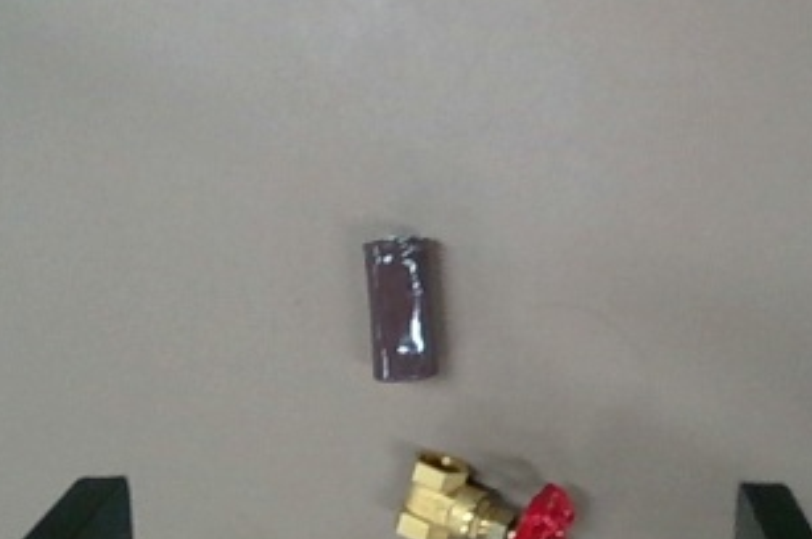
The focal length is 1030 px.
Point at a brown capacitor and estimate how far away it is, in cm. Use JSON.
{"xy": [398, 260], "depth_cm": 45.2}
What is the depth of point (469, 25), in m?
0.47
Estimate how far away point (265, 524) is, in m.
0.48
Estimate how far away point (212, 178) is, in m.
0.48
